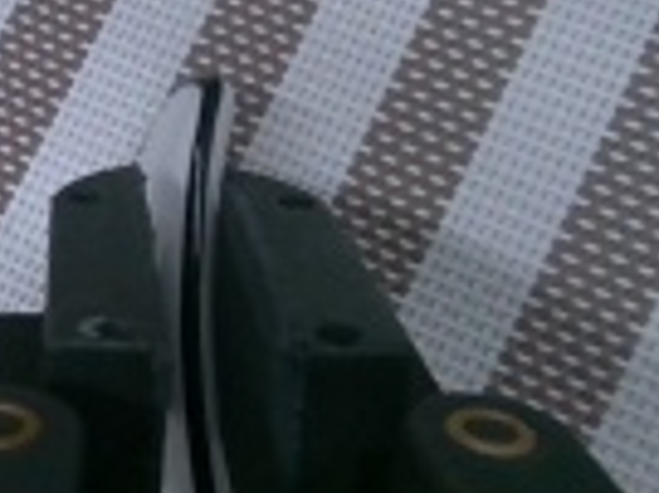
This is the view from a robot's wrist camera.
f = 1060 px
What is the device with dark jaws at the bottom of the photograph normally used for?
It is normally used for grasping and holding objects.
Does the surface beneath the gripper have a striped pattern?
Yes, the surface has a striped pattern.
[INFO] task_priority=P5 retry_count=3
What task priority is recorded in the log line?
The recorded task priority is P5.
How far away does the striped placemat at (602, 31) sit from the point where this was shot? A rough figure will do.
12cm.
Please determine how far apart the surface at (349, 192) and the striped placemat at (602, 31) are. A rough figure will do.
3cm.
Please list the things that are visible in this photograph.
Dark gripper jaws, a thin shiny object, a striped woven surface.
